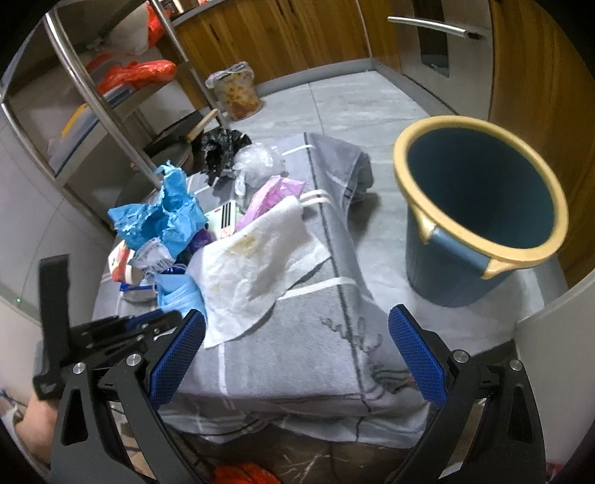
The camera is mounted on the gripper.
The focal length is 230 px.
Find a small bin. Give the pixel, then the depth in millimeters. (238, 89), 974 mm
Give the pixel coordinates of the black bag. (222, 147)
